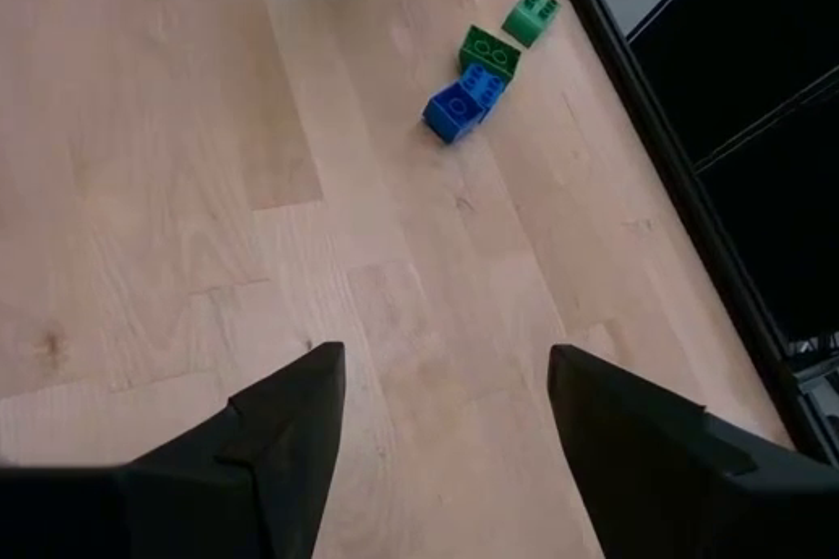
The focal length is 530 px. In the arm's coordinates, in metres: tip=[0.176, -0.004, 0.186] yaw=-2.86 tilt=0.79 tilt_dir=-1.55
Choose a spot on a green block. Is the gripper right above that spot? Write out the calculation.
Green block: at (486, 51)
Spot straight below the gripper: (331, 443)
Gap right in the picture ~ 0.105 m
Gap up in the picture ~ 0.301 m
Picture right, in the arm's axes = (cos(yaw), sin(yaw)) = (cos(-2.86), sin(-2.86)) = (-0.961, -0.278)
Picture up, in the arm's axes = (-sin(yaw), cos(yaw)) = (0.278, -0.961)
Move = gap right * picture right + gap up * picture up = 0.105 * (-0.961, -0.278) + 0.301 * (0.278, -0.961) = (-0.017, -0.318) m
Goal = tip + move = (0.176, -0.004) + (-0.017, -0.318) = (0.159, -0.322) m
Distance to move = sqrt((-0.017)**2 + (-0.318)**2) = 0.318 m
Lined up (within 0.02 m)? 0.318 >= 0.02, so no
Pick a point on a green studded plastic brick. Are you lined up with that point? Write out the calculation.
Green studded plastic brick: at (528, 18)
Spot straight below the gripper: (331, 443)
Gap right in the picture ~ 0.149 m
Gap up in the picture ~ 0.354 m
Picture right, in the arm's axes = (cos(yaw), sin(yaw)) = (cos(-2.86), sin(-2.86)) = (-0.961, -0.278)
Picture up, in the arm's axes = (-sin(yaw), cos(yaw)) = (0.278, -0.961)
Move = gap right * picture right + gap up * picture up = 0.149 * (-0.961, -0.278) + 0.354 * (0.278, -0.961) = (-0.045, -0.382) m
Goal = tip + move = (0.176, -0.004) + (-0.045, -0.382) = (0.131, -0.386) m
Distance to move = sqrt((-0.045)**2 + (-0.382)**2) = 0.385 m
Lined up (within 0.02 m)? 0.385 >= 0.02, so no
